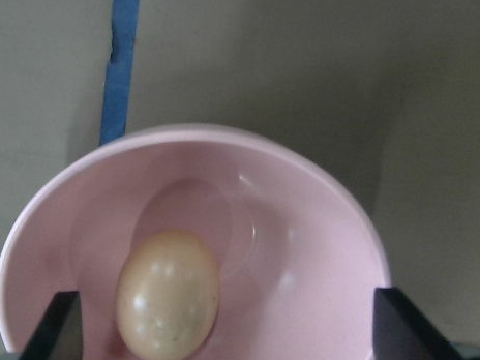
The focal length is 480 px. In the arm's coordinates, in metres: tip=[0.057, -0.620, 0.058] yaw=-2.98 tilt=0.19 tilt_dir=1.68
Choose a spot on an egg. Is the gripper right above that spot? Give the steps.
Egg: pixel (168, 296)
Where the gripper would land: (215, 224)
Gap right in the image ≈ -0.020 m
Gap up in the image ≈ -0.019 m
Image right, in the arm's axes = (cos(yaw), sin(yaw)) = (cos(-2.98), sin(-2.98)) = (-0.987, -0.161)
Image up, in the arm's axes = (-sin(yaw), cos(yaw)) = (0.161, -0.987)
Move = gap right · image right + gap up · image up = -0.020 · (-0.987, -0.161) + (-0.019) · (0.161, -0.987) = (0.017, 0.022) m
Goal = tip + move = (0.057, -0.620) + (0.017, 0.022) = (0.074, -0.598) m
Distance to move = √(0.017² + 0.022²) = 0.028 m
Lined up (within 0.02 m)? 0.028 ≥ 0.02, so no
